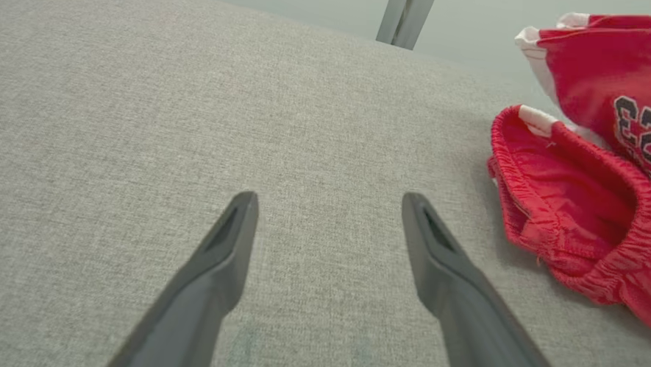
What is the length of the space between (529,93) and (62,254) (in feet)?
1.37

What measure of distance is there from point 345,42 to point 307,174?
0.685ft

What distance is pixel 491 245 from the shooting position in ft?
0.66

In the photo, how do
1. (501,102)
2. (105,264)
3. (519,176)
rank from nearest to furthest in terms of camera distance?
1. (105,264)
2. (519,176)
3. (501,102)

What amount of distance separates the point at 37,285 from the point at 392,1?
2.170 ft

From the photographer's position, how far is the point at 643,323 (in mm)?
190

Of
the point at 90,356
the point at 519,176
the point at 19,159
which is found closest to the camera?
the point at 90,356

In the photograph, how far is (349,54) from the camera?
0.33m

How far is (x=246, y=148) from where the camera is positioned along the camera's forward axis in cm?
20.7

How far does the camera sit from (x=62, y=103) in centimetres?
19.9

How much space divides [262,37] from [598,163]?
267 millimetres

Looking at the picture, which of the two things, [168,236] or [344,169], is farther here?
[344,169]

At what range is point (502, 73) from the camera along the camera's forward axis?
0.72m

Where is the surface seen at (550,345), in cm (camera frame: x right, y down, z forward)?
(10.8, 7.8, 16.9)

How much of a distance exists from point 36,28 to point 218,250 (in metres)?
0.28

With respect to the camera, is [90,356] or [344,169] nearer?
[90,356]

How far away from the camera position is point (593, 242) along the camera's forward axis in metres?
0.18

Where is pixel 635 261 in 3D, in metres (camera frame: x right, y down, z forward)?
(0.144, 0.036, 0.163)

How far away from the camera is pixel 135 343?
6.0cm

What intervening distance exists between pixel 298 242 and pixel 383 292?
0.05 metres

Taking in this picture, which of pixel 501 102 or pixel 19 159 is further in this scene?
pixel 501 102

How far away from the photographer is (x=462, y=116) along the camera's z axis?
11.57 inches

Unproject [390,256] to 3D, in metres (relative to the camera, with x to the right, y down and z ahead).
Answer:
(0.033, 0.036, 0.181)
